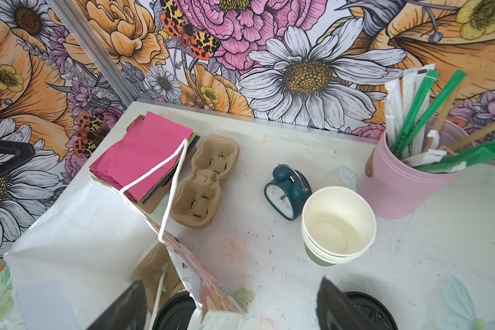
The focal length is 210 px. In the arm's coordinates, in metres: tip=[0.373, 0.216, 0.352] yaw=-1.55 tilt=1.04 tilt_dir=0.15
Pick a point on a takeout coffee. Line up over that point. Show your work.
Takeout coffee: pixel (176, 324)
Going straight down, the gripper lands at: (270, 307)
Offset right in the picture ≈ -0.110 m
Offset up in the picture ≈ -0.018 m
Picture right, in the arm's axes = (cos(yaw), sin(yaw)) = (cos(-1.55), sin(-1.55)) = (0.021, -1.000)
Picture up, in the arm's axes = (-sin(yaw), cos(yaw)) = (1.000, 0.021)
Move = offset right · picture right + offset up · picture up = -0.110 · (0.021, -1.000) + (-0.018) · (1.000, 0.021) = (-0.020, 0.110) m
Target = tip + move = (0.373, 0.216) + (-0.020, 0.110) = (0.353, 0.326) m
Distance to move = √((-0.020)² + 0.110²) = 0.112 m
Lined up already (within 0.02 m)? 0.112 ≥ 0.02, so no
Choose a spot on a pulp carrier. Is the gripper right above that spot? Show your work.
Pulp carrier: pixel (154, 271)
Going straight down, the gripper lands at: (270, 307)
Offset right in the picture ≈ -0.224 m
Offset up in the picture ≈ 0.061 m
Picture right, in the arm's axes = (cos(yaw), sin(yaw)) = (cos(-1.55), sin(-1.55)) = (0.021, -1.000)
Picture up, in the arm's axes = (-sin(yaw), cos(yaw)) = (1.000, 0.021)
Move = offset right · picture right + offset up · picture up = -0.224 · (0.021, -1.000) + 0.061 · (1.000, 0.021) = (0.056, 0.225) m
Target = tip + move = (0.373, 0.216) + (0.056, 0.225) = (0.429, 0.441) m
Distance to move = √(0.056² + 0.225²) = 0.232 m
Lined up (within 0.02 m)? 0.232 ≥ 0.02, so no
